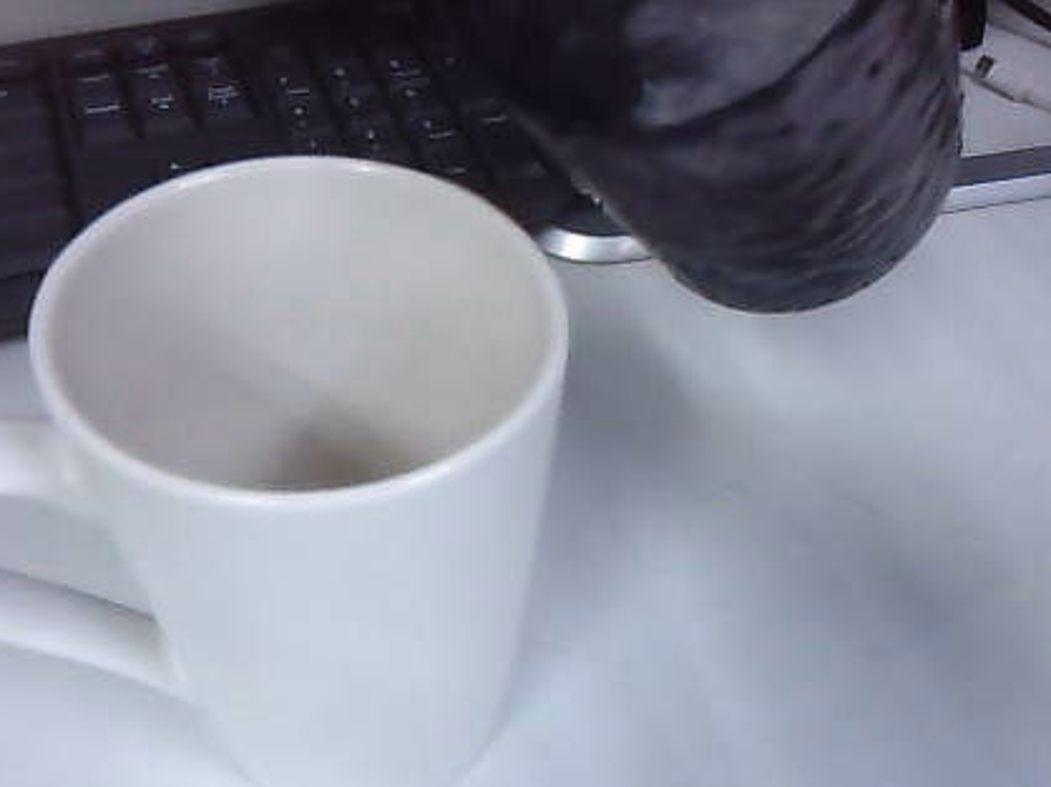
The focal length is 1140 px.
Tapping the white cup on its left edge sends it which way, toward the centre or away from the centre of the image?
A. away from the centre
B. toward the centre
B.
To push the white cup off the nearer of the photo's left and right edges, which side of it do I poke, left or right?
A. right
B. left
A.
